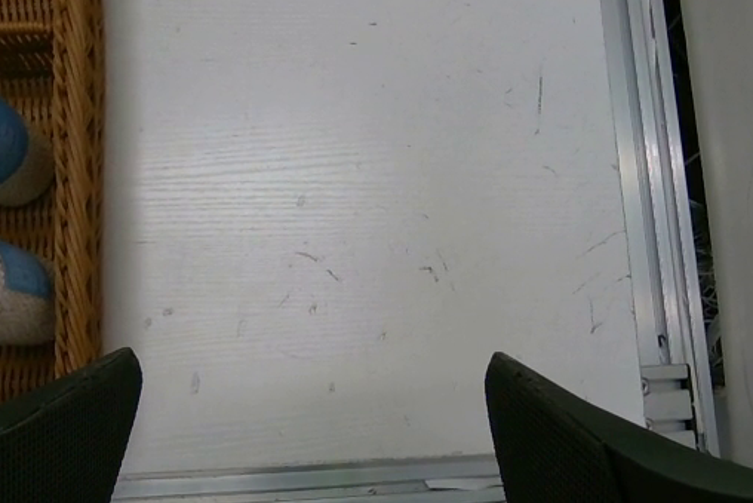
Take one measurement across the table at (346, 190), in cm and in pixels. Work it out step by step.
Real span ~ 36.5 cm
Edges: (106, 206), (618, 173)
Apparent span = sqrt((618 - 106)**2 + (206 - 173)**2) = 513 px
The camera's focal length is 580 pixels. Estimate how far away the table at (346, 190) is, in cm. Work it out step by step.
Depth = focal length * real span / apparent span = 580 * 36.5 / 513 = 41.3 cm
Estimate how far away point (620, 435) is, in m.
0.092
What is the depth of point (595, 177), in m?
0.419
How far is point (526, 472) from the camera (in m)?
0.117
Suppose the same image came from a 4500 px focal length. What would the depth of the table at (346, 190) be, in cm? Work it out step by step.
Depth = focal length * real span / apparent span = 4500 * 36.5 / 513 = 320.2 cm
